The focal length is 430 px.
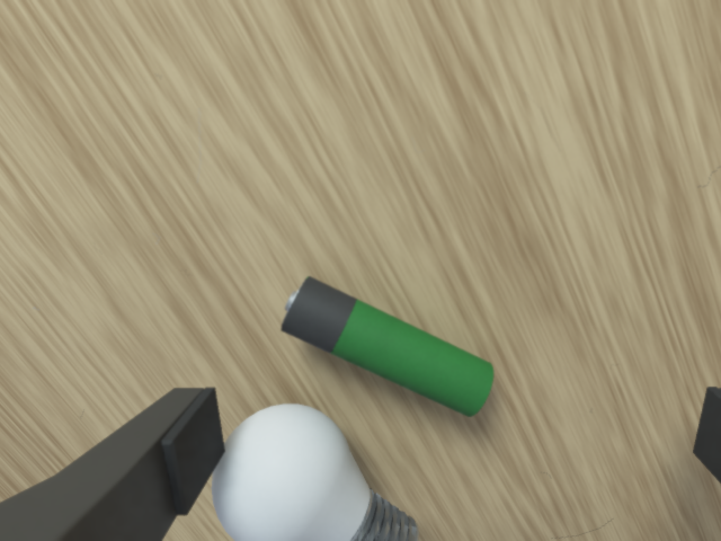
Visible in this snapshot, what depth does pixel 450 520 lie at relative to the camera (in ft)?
0.418

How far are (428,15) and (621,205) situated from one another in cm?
5.9

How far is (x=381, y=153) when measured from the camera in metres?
0.097

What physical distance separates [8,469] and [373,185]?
0.456 ft

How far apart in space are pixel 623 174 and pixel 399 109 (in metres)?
0.052

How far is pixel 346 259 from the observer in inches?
4.17

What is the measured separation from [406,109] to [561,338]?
6.8 centimetres

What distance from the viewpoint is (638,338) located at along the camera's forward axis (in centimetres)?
10.3

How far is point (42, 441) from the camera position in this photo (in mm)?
135

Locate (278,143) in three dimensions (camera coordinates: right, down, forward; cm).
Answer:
(-1.8, -2.9, 9.9)

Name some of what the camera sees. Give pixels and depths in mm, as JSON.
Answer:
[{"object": "battery", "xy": [388, 346], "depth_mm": 97}, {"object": "bulb", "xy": [299, 484], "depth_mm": 93}]

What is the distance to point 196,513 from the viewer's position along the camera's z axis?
0.137m

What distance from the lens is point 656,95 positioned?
0.086 m

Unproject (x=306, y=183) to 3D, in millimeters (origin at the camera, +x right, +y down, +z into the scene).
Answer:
(-12, -20, 101)

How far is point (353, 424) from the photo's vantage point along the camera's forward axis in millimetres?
121
